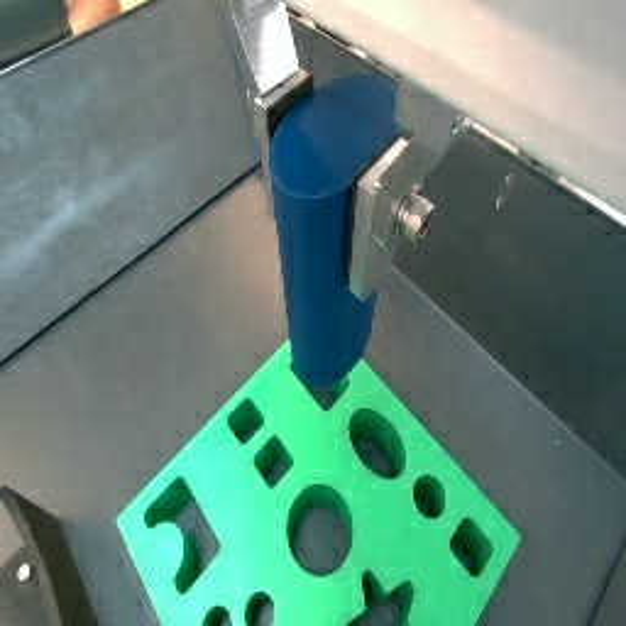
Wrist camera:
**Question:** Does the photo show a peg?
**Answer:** Yes

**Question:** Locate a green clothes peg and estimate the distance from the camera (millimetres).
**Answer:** No green clothes peg in view, so I can't say.

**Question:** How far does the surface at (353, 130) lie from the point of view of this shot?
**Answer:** 124 millimeters

